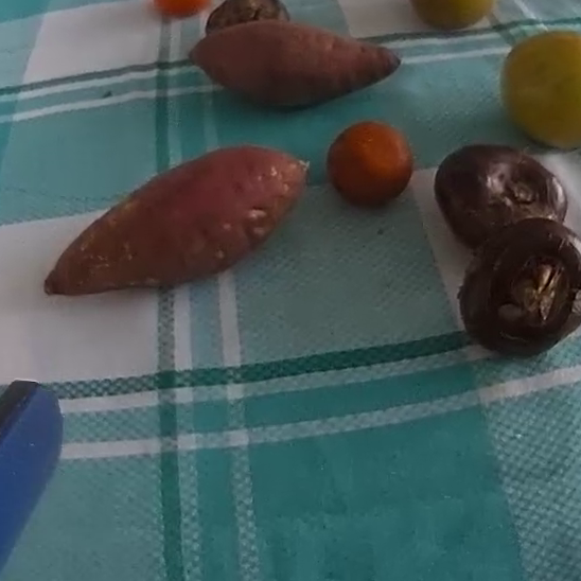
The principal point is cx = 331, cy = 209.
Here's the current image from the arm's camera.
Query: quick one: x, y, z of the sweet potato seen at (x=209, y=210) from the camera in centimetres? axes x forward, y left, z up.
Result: (21.3, 3.9, -0.3)
